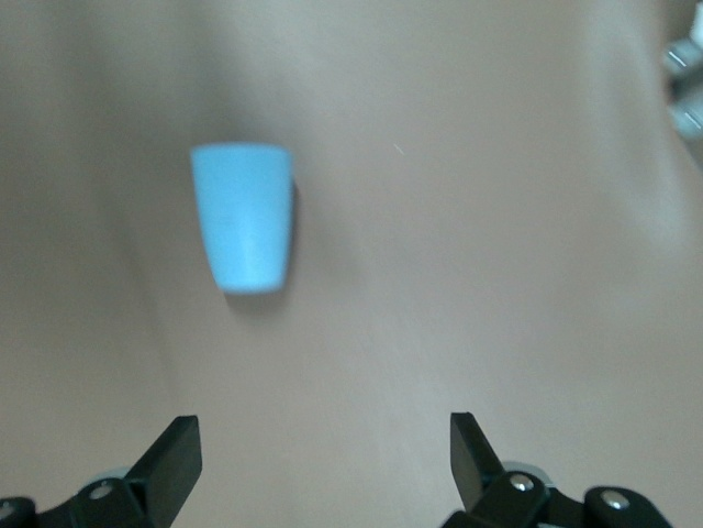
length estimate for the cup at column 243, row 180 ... 11 cm.
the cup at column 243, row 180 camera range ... 29 cm.
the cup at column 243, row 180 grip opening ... 7 cm.
